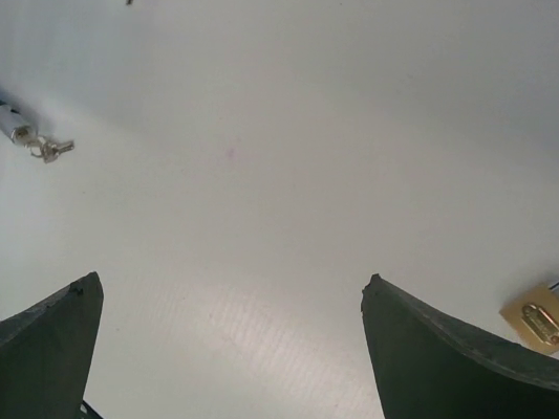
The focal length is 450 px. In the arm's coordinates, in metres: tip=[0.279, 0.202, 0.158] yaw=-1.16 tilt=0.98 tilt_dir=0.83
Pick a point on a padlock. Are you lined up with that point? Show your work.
Padlock: pixel (537, 314)
Where the gripper would land if it went straight down: (362, 254)
Offset right in the picture ≈ 0.091 m
Offset up in the picture ≈ -0.027 m
Picture right, in the arm's axes = (cos(yaw), sin(yaw)) = (cos(-1.16), sin(-1.16)) = (0.399, -0.917)
Picture up, in the arm's axes = (-sin(yaw), cos(yaw)) = (0.917, 0.399)
Move = offset right × picture right + offset up × picture up = 0.091 × (0.399, -0.917) + (-0.027) × (0.917, 0.399) = (0.012, -0.094) m
Target = tip + move = (0.279, 0.202) + (0.012, -0.094) = (0.291, 0.108) m
Length of the move = √(0.012² + (-0.094)²) = 0.095 m
Lined up (within 0.02 m)? 0.095 ≥ 0.02, so no
